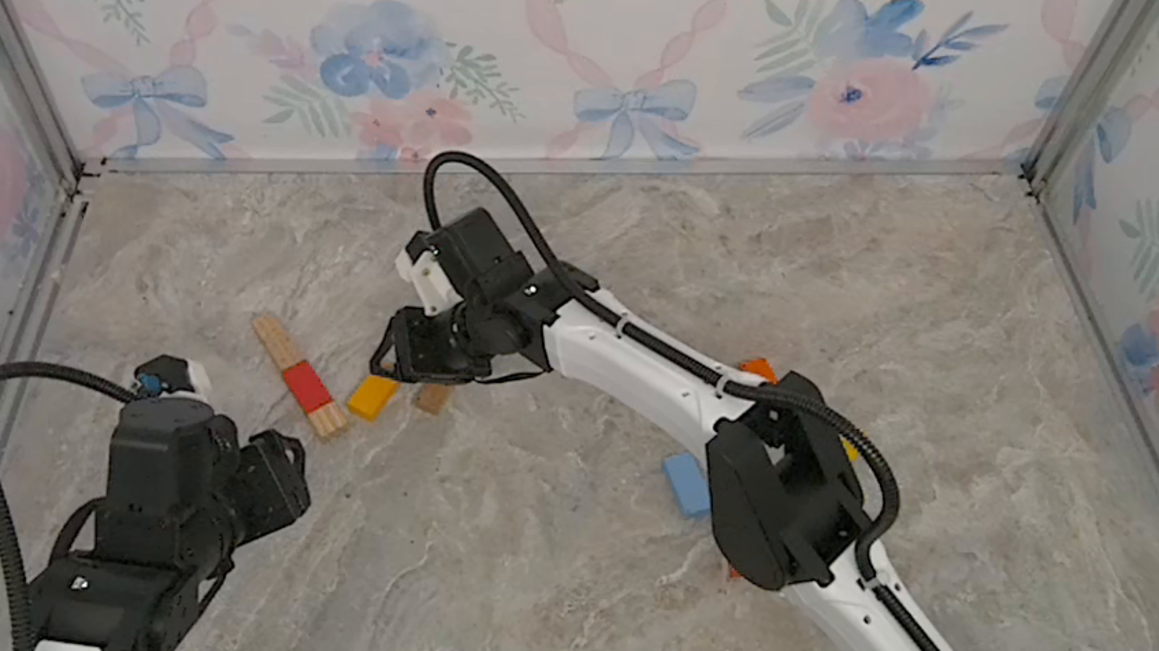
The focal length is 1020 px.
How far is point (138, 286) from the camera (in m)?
1.121
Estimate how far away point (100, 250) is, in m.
1.157
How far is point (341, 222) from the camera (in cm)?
118.4
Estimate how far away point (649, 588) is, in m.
0.911
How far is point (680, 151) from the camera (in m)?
1.262
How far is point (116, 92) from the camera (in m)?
1.184
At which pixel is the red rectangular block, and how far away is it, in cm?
(304, 382), 104.1 cm
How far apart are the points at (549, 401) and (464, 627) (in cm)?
24.2
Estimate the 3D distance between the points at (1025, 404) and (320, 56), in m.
0.831
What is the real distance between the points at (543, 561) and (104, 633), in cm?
45.5
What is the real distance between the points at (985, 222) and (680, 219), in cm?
35.7
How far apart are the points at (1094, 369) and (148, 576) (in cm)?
95.0
